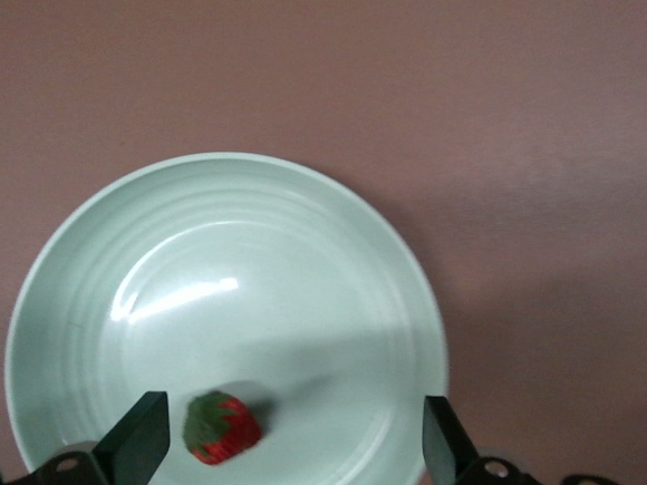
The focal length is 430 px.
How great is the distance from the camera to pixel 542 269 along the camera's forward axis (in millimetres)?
219

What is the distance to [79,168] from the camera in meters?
0.219

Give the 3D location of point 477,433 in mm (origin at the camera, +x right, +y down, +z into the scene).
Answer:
(79, 97, 216)

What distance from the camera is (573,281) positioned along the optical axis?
0.717ft

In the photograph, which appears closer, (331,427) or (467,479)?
(467,479)

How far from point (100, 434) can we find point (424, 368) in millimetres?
161

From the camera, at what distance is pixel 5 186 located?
0.218m

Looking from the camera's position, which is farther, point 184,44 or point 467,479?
point 184,44

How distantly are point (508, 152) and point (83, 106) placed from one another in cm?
21.7

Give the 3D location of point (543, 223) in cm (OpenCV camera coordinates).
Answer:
(11.2, -1.0, 21.9)

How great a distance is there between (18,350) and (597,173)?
292 mm

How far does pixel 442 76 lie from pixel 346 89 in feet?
0.161

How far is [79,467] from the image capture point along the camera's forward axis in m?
0.101

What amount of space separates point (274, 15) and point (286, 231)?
0.110 metres

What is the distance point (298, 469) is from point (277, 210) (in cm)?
12.9

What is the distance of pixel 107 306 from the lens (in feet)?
0.693

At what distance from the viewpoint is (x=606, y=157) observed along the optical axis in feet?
0.723

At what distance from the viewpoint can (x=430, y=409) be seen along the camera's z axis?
5.41 inches

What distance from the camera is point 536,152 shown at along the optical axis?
0.220 meters

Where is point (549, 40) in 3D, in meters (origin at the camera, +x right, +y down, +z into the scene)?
(0.115, -0.103, 0.222)

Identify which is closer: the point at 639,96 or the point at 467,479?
the point at 467,479
